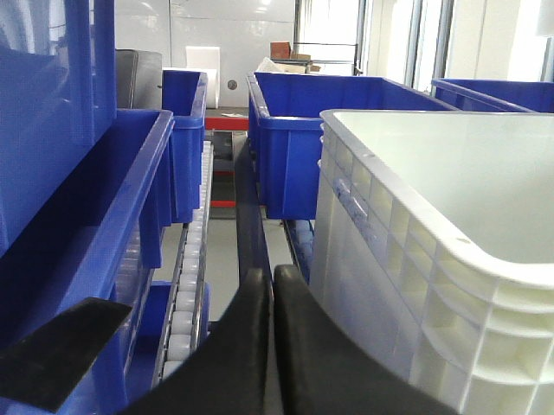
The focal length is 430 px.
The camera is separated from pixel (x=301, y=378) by 7cm.
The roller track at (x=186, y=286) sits 51cm from the camera.
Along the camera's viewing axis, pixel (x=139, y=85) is 80cm out.
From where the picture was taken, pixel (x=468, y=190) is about 45cm away.
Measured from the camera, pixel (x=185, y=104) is 94cm away.
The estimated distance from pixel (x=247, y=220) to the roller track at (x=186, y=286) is 16cm.
